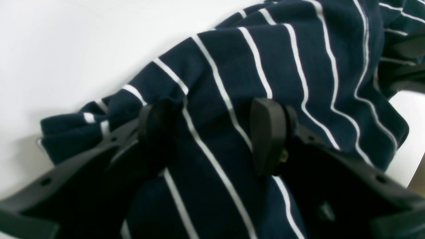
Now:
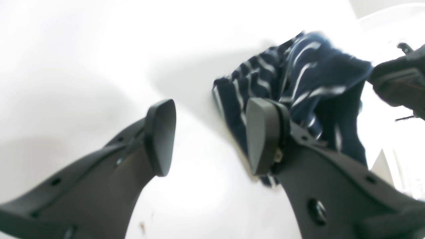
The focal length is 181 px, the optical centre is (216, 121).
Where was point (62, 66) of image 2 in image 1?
out of view
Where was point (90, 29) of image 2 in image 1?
out of view
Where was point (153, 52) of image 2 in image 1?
out of view
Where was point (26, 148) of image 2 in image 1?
out of view
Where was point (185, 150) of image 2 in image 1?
hidden
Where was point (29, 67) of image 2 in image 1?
out of view
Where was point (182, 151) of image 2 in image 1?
hidden
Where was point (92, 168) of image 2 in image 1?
on the gripper
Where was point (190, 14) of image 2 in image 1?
out of view
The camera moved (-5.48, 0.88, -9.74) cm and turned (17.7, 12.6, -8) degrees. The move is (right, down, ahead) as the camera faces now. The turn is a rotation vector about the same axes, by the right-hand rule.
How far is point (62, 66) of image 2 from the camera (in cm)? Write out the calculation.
Same point in image 1: out of view, so can't triangulate
Depth ~ 14.5 cm
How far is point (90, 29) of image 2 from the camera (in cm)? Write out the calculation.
Same point in image 1: out of view, so can't triangulate
Depth ~ 16.2 cm
